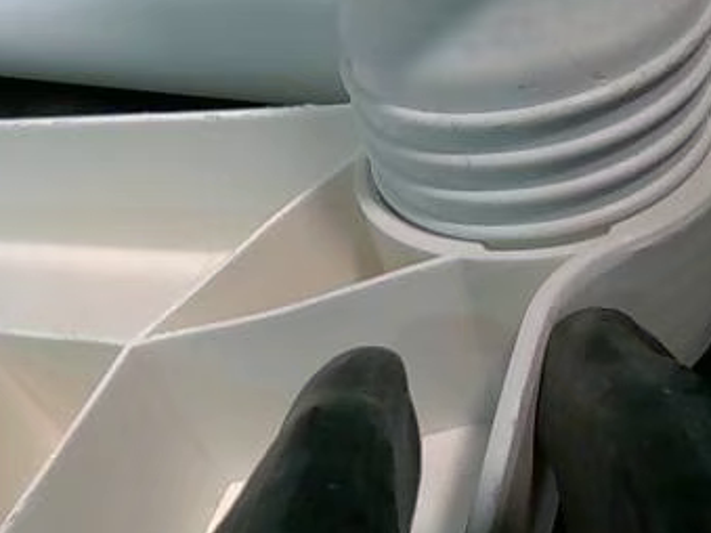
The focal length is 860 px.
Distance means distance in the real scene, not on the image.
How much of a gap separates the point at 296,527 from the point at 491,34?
0.189ft

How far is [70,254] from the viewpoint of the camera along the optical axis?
228 millimetres

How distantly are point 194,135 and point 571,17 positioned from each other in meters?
0.114

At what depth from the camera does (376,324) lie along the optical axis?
0.121 m

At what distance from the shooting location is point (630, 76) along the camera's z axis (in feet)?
0.310

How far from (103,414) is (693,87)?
0.094 m

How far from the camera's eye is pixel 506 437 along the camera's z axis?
0.090 m

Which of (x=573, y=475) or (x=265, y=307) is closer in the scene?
(x=573, y=475)

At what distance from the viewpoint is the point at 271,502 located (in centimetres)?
6.8

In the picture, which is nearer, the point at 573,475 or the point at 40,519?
the point at 573,475

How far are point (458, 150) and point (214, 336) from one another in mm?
49

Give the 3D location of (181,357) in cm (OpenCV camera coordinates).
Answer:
(-2.7, 1.4, 13.4)

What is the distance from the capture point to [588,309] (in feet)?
0.332

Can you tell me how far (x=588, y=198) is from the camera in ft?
0.337

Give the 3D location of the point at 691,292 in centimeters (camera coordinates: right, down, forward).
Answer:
(4.7, 0.4, 11.9)

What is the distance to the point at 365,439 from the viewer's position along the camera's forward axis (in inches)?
2.94

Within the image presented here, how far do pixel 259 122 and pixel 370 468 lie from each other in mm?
117

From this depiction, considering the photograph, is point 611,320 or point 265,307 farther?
point 265,307

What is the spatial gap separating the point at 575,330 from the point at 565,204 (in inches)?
0.69

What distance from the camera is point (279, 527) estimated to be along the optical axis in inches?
2.55

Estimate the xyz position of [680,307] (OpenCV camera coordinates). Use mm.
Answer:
(46, 6, 119)
